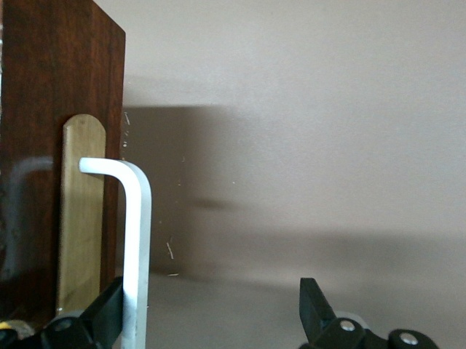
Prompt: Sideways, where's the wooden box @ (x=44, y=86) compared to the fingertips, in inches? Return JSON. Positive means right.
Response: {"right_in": -3.1}

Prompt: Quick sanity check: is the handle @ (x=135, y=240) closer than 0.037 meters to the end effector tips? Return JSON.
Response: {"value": false}

